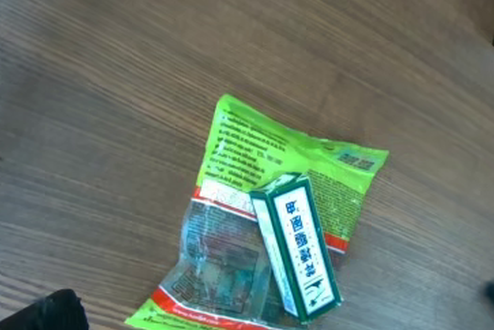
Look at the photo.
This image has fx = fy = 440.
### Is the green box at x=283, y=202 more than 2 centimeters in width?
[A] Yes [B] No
A

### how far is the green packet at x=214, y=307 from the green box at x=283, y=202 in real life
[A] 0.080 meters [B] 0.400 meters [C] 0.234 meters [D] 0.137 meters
A

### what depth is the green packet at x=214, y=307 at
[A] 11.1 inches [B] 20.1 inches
A

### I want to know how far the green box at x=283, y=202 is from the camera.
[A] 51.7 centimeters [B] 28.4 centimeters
B

